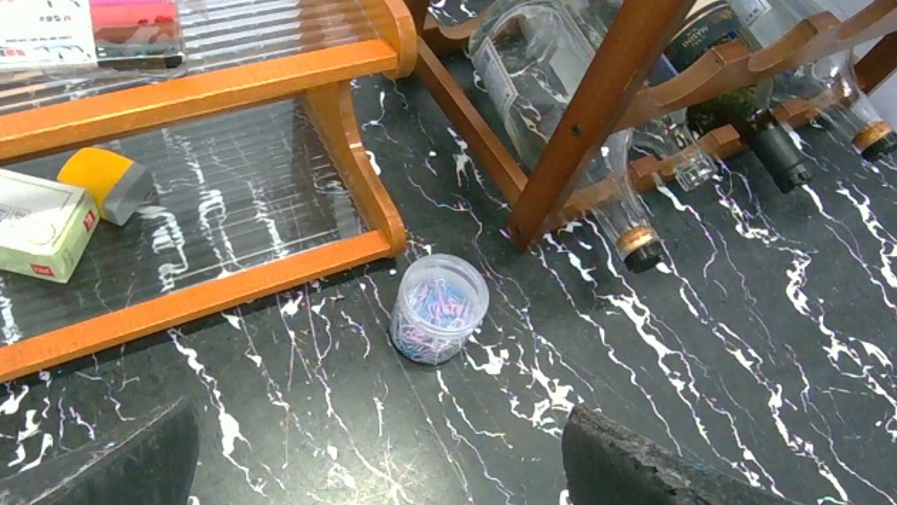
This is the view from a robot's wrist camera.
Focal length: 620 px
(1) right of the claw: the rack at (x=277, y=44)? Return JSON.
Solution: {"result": false}
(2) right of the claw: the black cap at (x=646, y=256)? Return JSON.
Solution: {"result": true}
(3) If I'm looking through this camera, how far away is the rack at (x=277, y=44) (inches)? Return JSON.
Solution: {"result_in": 13.5}
